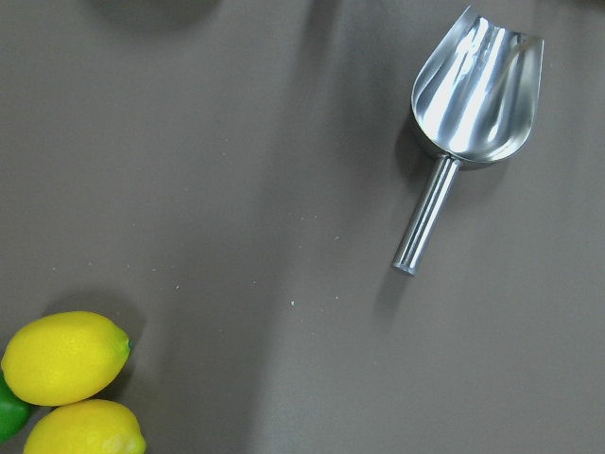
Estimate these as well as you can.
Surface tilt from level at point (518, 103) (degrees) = 26
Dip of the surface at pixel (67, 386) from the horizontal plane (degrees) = 32
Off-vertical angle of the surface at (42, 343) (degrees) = 70
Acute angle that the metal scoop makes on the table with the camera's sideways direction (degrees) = 63
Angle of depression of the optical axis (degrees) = 85
